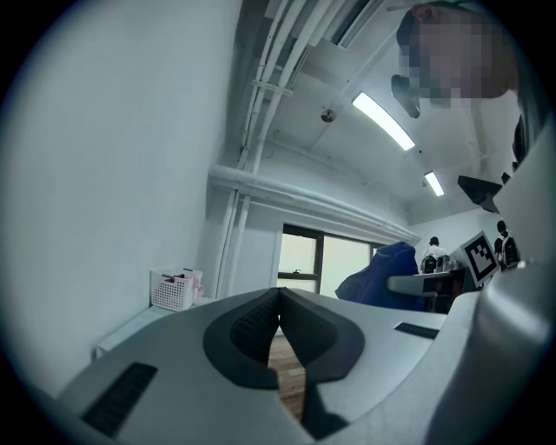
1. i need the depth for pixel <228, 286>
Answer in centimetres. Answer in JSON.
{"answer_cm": 143}
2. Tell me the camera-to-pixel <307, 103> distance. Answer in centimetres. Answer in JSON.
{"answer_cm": 156}
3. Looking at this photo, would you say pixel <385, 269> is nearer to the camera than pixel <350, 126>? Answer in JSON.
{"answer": true}
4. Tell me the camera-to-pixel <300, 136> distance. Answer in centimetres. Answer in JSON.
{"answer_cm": 216}
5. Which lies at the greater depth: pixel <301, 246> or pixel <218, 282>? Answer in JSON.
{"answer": "pixel <301, 246>"}
